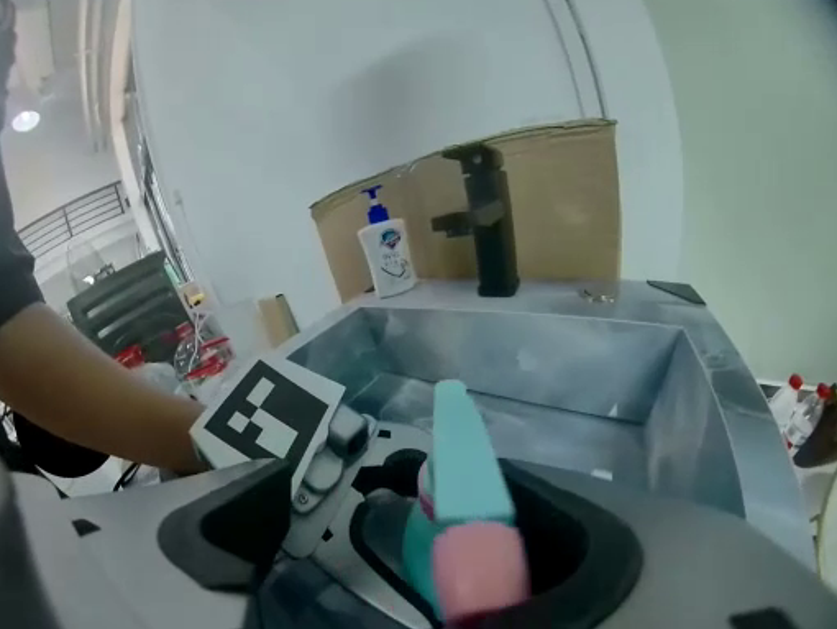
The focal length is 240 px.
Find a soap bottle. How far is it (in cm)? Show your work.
Position in the image: (384, 243)
Edge pixels: (363, 247), (405, 233)
Size in the image = √((405 − 363)² + (247 − 233)²) = 44 px
True size ≈ 7.1 cm
Depth = focal length × true size ÷ size in the image = 240 × 7.1 ÷ 44 = 38.7 cm
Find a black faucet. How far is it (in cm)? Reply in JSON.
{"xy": [478, 219], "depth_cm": 18.7}
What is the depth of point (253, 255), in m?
0.908
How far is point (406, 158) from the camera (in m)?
0.385
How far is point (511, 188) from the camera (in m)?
0.294
